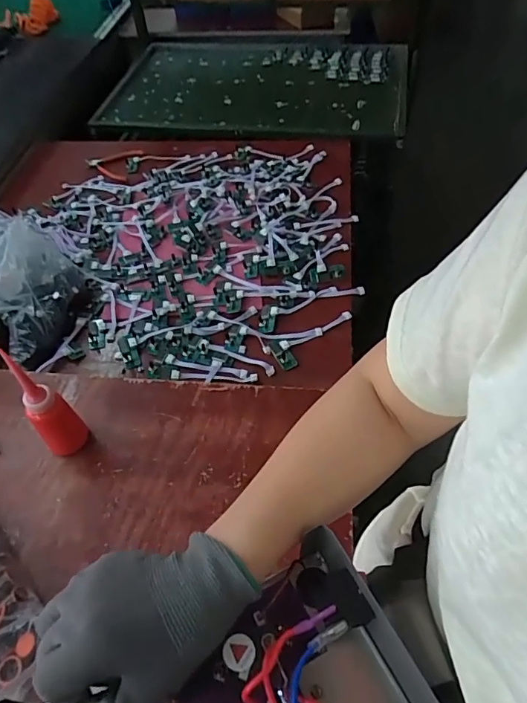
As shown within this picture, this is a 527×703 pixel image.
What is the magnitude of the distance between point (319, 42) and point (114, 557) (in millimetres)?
1618

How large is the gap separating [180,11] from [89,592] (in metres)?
1.741

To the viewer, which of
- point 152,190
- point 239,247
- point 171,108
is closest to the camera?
point 239,247

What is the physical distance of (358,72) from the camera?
1388 mm

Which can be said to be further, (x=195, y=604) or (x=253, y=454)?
(x=253, y=454)

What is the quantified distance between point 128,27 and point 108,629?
1867 mm

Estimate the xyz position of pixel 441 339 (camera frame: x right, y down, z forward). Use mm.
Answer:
(104, -6, 278)

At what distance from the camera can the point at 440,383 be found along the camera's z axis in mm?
291

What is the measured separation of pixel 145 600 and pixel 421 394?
0.213m

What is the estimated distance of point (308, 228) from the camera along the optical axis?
923mm

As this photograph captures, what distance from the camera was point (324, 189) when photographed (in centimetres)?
100.8

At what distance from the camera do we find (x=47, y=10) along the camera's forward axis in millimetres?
1578

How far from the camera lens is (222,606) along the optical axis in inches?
10.55

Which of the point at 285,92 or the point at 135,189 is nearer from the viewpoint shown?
the point at 135,189

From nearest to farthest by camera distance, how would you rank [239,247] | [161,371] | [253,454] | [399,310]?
[399,310] → [253,454] → [161,371] → [239,247]

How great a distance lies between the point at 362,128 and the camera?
4.009ft

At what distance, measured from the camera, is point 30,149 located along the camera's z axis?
3.835ft

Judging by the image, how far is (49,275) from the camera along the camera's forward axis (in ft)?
2.772

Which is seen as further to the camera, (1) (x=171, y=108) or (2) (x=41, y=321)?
(1) (x=171, y=108)

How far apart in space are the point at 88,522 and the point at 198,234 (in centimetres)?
58.4

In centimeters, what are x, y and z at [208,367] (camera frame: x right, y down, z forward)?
(-8.7, 2.6, 72.5)

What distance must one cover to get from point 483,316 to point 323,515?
16.2 centimetres

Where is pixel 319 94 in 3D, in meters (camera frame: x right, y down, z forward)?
(0.151, -0.698, 1.312)
